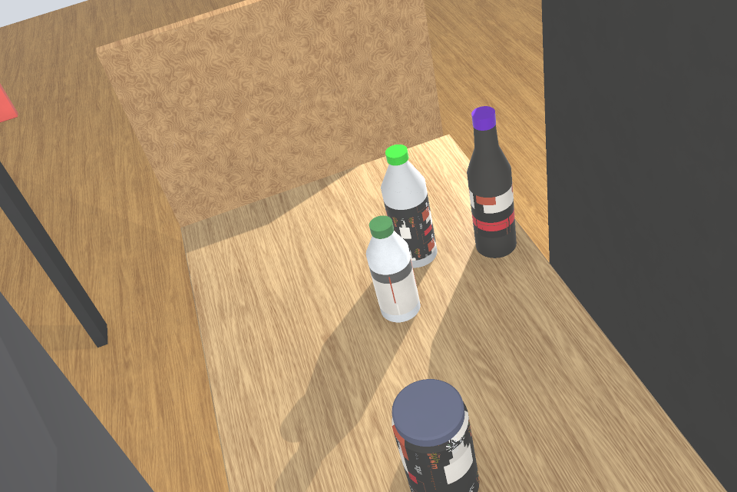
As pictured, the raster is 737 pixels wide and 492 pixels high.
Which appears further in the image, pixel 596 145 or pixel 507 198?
pixel 596 145

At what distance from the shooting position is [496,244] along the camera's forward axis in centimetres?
104.2

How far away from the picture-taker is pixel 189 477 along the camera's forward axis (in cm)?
198.5

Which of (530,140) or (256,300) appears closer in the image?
(256,300)

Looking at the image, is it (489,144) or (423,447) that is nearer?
(423,447)

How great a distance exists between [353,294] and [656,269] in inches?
19.22

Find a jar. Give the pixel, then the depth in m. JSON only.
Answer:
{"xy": [434, 438], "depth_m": 0.691}

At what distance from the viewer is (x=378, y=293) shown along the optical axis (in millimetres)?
980

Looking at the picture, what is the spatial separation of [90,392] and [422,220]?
1.650 meters

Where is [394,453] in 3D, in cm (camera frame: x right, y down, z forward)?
(3.1, 24.5, 85.7)

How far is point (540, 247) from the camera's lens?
2.368 meters

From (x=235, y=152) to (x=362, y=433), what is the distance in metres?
0.602

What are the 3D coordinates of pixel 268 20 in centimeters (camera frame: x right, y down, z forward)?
(-15.9, -35.8, 115.4)

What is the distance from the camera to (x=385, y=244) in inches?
36.34

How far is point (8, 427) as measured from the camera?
1093mm

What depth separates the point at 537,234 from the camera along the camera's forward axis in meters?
2.414

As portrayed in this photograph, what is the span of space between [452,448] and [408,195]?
388 millimetres

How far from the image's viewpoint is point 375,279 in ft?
3.158
